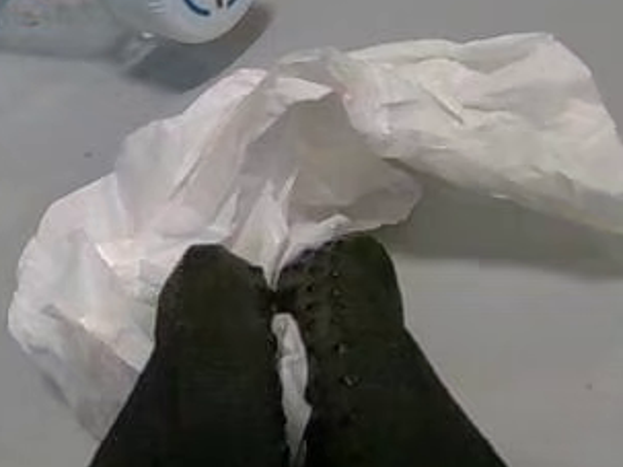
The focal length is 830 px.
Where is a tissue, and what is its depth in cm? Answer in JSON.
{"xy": [305, 153], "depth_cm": 11.2}
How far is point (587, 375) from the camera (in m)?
0.107
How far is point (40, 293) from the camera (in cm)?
11.5
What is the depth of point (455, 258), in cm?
12.2
